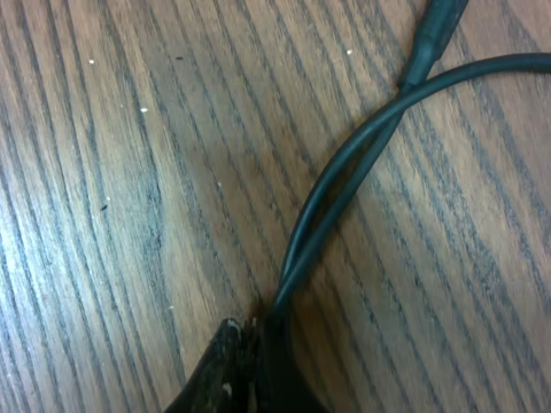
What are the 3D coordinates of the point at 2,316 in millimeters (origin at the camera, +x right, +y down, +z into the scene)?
(-77, 31, 101)

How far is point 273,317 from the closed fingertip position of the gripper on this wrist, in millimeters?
11

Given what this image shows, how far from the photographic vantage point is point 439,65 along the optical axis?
10.6 cm

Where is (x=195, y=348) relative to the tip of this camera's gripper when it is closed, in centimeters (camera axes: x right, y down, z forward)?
(-1.7, 0.6, 0.9)

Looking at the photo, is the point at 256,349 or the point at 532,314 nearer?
the point at 256,349

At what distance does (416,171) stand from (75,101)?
3.81 inches

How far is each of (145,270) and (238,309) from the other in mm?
28

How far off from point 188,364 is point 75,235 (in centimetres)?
4.8

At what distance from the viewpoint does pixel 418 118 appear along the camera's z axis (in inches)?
4.16

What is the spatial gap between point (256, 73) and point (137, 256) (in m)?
0.061

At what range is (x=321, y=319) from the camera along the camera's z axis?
0.106 m

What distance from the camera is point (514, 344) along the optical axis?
11.0 centimetres

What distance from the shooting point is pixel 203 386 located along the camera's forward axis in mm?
61

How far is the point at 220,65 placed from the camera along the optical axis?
0.102 m

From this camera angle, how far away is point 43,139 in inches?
3.91

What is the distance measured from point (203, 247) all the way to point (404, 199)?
58mm

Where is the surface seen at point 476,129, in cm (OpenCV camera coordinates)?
(5.6, -2.2, 10.7)

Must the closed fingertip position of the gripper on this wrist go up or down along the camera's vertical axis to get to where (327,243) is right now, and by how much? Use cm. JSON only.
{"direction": "up", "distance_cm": 2.4}

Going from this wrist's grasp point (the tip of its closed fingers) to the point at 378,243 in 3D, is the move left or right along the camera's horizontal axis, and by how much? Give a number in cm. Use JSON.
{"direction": "right", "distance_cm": 3.4}

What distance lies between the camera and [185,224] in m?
0.103

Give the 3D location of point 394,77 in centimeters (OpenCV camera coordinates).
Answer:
(3.3, -3.6, 10.5)

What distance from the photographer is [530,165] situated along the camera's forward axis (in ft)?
0.355
